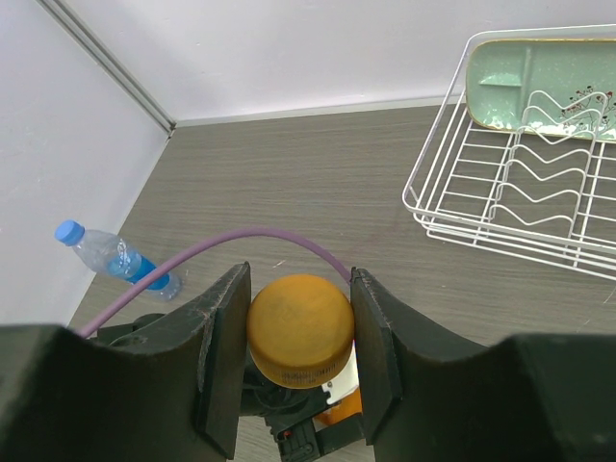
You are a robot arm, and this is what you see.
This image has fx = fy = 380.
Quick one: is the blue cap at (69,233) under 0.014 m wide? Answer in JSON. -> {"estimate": false}
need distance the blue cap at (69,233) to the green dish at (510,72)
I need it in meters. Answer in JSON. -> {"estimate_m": 0.625}
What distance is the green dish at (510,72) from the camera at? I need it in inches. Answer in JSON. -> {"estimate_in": 19.4}
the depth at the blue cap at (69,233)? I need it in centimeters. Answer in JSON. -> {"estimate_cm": 50.3}
